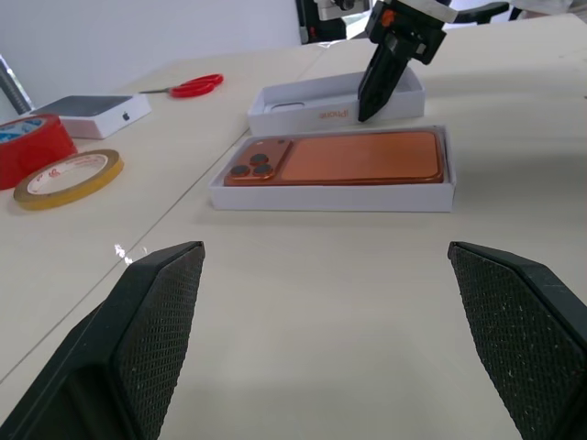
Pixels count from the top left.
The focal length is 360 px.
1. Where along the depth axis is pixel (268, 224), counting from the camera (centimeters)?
Roughly 25.7 centimeters
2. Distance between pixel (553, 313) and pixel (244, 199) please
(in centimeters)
Roughly 22.4 centimeters
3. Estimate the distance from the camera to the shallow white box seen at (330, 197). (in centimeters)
Roughly 24.7 centimeters
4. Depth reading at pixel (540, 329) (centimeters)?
Roughly 6.6 centimeters
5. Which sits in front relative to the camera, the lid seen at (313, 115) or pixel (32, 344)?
Pixel (32, 344)
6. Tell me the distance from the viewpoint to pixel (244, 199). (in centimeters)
Roughly 26.9 centimeters
